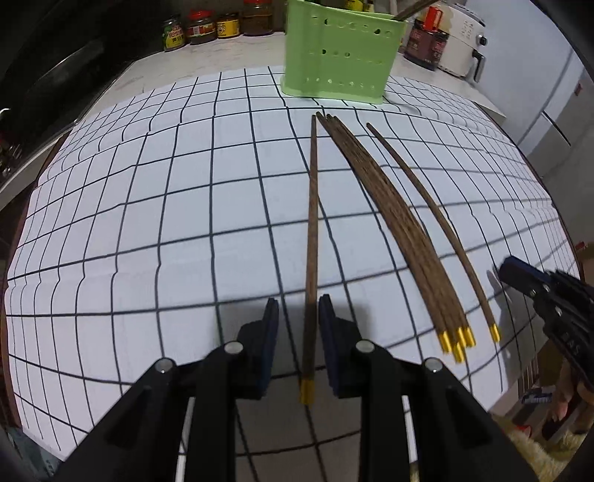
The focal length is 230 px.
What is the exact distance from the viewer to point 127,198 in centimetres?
15.5

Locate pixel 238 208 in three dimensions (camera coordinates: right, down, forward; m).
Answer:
(-0.041, -0.029, 0.158)

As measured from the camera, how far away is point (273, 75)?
0.272 meters

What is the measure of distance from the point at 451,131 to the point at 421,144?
10.4 centimetres

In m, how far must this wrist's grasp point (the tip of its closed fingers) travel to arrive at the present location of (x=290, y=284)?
0.015

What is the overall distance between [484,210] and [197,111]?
0.340m

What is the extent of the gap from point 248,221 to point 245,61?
0.377m

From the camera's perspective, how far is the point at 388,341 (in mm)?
126

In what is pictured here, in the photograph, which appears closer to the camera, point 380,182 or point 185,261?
point 185,261

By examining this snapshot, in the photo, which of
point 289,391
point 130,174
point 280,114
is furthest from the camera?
point 280,114

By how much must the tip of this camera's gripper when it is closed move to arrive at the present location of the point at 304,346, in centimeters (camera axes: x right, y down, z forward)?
(0.5, 2.0, -0.8)

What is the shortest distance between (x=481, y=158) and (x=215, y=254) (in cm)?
36.1

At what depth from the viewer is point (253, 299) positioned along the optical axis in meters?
0.131

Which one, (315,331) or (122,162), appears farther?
(122,162)

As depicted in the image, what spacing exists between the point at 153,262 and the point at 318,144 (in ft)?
0.564

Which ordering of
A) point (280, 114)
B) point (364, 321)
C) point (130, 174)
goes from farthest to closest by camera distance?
point (280, 114), point (130, 174), point (364, 321)

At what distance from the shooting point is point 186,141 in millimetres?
189

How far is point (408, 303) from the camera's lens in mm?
137

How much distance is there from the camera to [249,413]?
4.04 inches

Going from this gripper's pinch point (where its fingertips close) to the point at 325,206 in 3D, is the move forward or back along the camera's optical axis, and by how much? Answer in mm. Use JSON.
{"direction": "forward", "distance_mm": 34}

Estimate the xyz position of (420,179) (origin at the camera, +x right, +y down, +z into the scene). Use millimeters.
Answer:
(119, -68, 190)

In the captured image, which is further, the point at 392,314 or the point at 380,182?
the point at 380,182

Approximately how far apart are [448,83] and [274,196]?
0.666m

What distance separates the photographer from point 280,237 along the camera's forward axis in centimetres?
15.0

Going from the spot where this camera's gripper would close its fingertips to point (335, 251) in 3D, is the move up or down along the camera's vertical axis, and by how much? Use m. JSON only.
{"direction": "up", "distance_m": 0.034}

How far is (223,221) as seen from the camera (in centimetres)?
15.2

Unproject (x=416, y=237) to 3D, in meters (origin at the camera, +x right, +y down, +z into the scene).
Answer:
(0.090, -0.009, 0.155)
